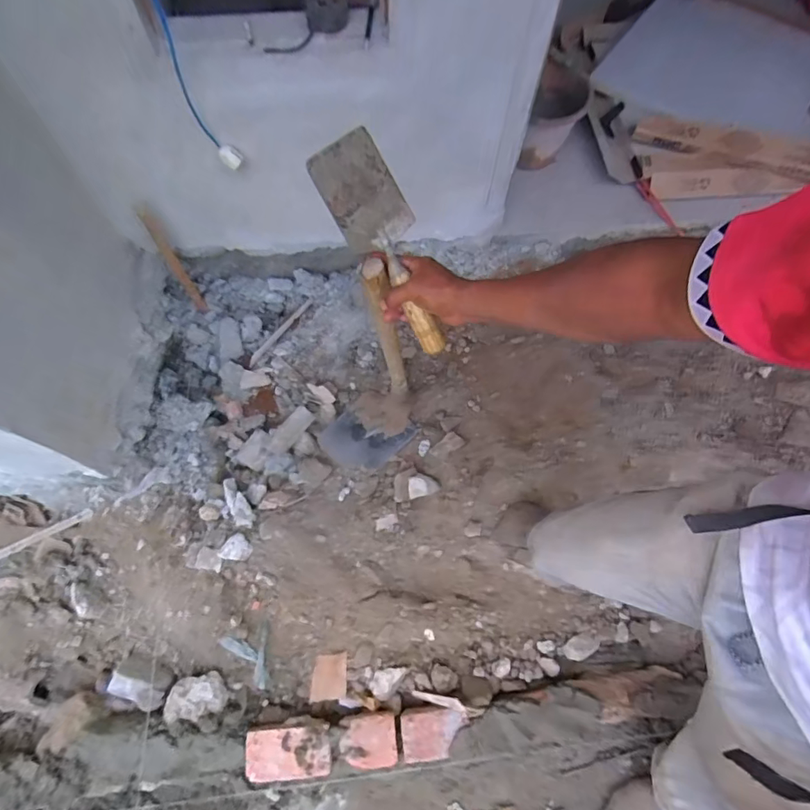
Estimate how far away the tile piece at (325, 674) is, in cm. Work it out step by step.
Opposite edges: (328, 654), (328, 701)
True size: about 10.0 cm
Size in pixels = 701 - 654 = 47 px
Focal length: about 470 px
Depth = focal length * true size / size in pixels = 470 * 10.0 / 47 = 100.0 cm
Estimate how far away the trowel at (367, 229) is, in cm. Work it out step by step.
Opposite edges: (332, 143), (445, 348)
True size: about 30.8 cm
Size in pixels = sqrt((445 - 332)^2 + (348 - 143)^2) = 234 px
Depth = focal length * true size / size in pixels = 470 * 30.8 / 234 = 61.9 cm
